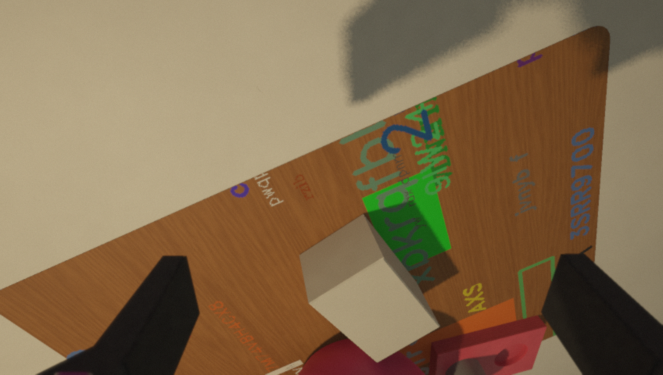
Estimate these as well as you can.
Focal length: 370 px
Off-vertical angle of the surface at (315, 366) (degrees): 28
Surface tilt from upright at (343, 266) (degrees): 0
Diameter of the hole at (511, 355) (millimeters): 32
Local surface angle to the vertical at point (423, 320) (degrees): 90
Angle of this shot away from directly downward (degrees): 34
